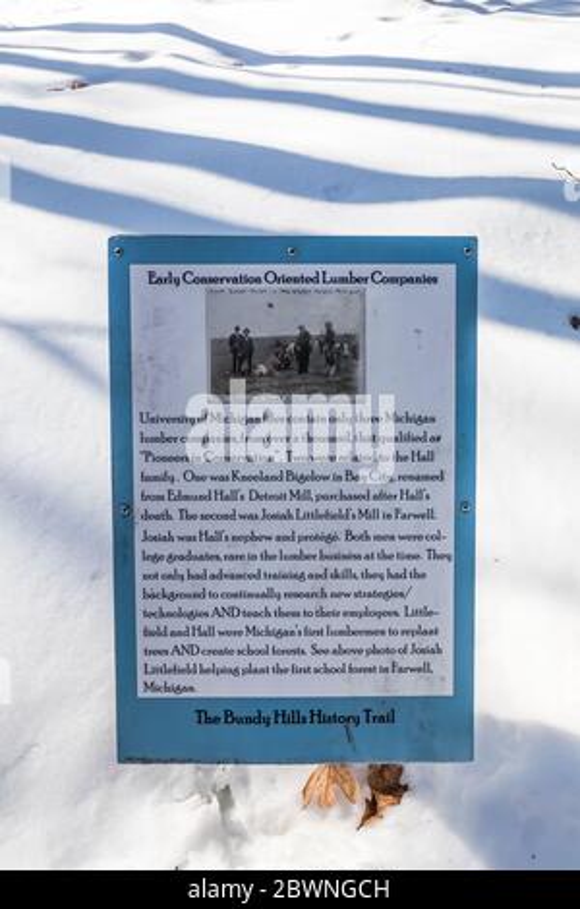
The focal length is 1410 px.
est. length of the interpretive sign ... 42 centimetres
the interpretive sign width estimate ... 29 centimetres
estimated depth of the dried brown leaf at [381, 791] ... 115 centimetres
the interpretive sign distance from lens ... 113 centimetres
